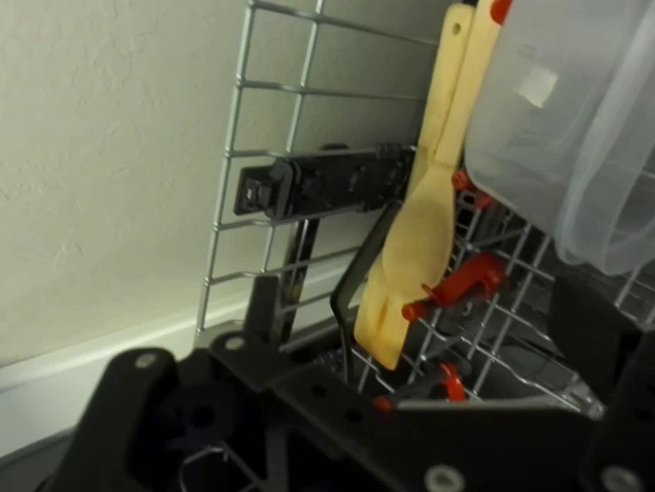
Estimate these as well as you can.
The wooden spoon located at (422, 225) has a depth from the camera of 40 cm.
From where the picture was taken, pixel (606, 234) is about 25 cm away.
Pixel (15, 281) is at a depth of 37 cm.
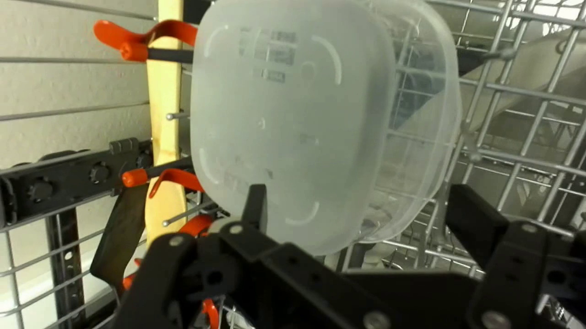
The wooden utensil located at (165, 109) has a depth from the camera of 32 cm.
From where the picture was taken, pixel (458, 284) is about 9 cm away.
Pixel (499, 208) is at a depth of 24 cm.
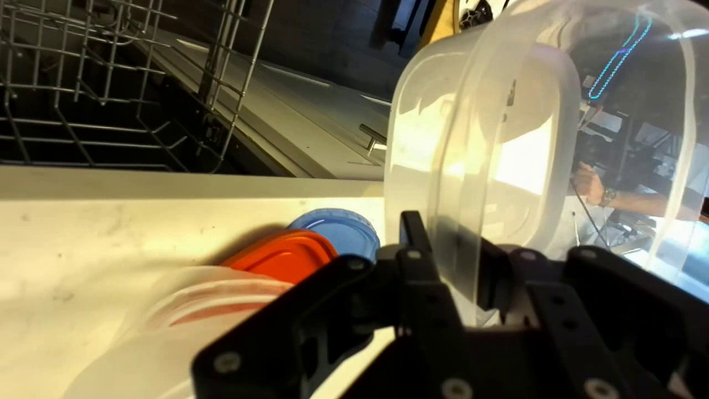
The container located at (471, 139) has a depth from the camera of 13 cm.
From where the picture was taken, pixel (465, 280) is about 14 cm away.
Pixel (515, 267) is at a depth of 12 cm.
